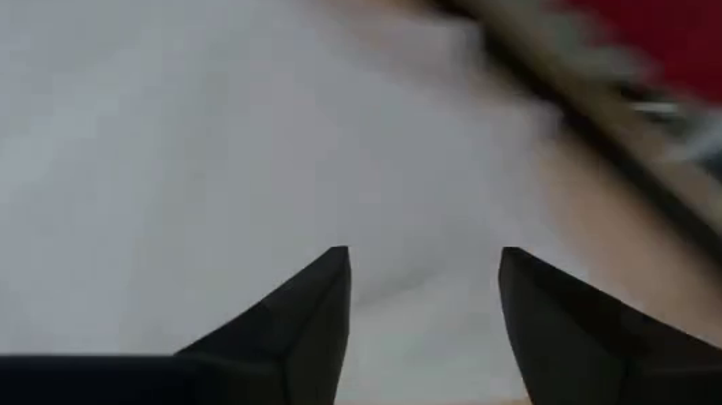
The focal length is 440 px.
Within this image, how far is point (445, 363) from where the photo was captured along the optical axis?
0.793ft

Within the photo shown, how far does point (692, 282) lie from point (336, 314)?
24.6cm

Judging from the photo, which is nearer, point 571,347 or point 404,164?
point 571,347

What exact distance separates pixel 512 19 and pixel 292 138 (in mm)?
159

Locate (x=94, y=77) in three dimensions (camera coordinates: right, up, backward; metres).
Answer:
(-0.175, 0.083, -0.296)

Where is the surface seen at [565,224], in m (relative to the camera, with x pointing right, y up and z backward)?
(0.119, -0.013, -0.251)

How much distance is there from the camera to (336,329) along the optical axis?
8.6cm

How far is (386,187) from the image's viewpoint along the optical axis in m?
0.27

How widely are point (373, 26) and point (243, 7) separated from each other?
0.09 metres

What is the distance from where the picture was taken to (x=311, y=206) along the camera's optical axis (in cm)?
26.6

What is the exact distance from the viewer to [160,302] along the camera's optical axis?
0.26 meters

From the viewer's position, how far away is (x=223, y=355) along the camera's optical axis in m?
0.06

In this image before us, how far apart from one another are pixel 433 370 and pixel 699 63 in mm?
233

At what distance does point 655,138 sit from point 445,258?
0.480 feet

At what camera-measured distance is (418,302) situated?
25.0cm

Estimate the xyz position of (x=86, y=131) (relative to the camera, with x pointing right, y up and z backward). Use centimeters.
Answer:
(-17.5, 4.6, -28.8)

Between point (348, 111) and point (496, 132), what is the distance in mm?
92

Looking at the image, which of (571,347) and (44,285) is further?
(44,285)

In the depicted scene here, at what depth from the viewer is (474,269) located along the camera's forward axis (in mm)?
251

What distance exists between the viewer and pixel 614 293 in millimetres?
241
